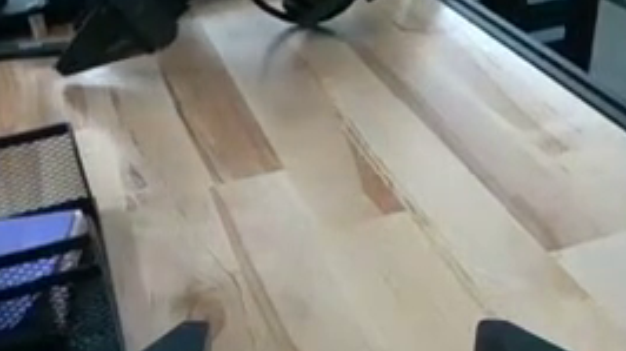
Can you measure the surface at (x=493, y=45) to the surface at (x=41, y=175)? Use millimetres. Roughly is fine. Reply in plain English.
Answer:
The surface at (x=41, y=175) lies at a distance from the surface at (x=493, y=45) of about 318 mm.
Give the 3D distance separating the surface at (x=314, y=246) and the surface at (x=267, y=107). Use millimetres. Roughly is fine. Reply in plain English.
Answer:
Measured in 3D, the distance from the surface at (x=314, y=246) to the surface at (x=267, y=107) is 148 mm.
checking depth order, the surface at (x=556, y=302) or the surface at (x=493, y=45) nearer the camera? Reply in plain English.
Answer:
Comparing the surface at (x=556, y=302) and the surface at (x=493, y=45), the smaller distance from the camera belongs to the surface at (x=556, y=302).
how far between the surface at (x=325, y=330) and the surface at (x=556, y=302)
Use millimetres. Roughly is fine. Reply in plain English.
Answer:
The distance from the surface at (x=325, y=330) to the surface at (x=556, y=302) is 97 mm.
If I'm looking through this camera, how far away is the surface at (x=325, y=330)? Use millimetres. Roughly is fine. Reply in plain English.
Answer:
The depth of the surface at (x=325, y=330) is 316 mm.
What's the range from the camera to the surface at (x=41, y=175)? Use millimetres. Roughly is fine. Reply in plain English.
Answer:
The surface at (x=41, y=175) appears at a camera distance of 376 mm.
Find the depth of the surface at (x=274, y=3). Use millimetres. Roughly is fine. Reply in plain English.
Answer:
Looking through the camera, the surface at (x=274, y=3) is about 646 mm away.
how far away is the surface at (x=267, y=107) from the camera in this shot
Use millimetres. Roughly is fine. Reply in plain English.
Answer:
From the viewpoint of this photo, the surface at (x=267, y=107) is 488 mm away.
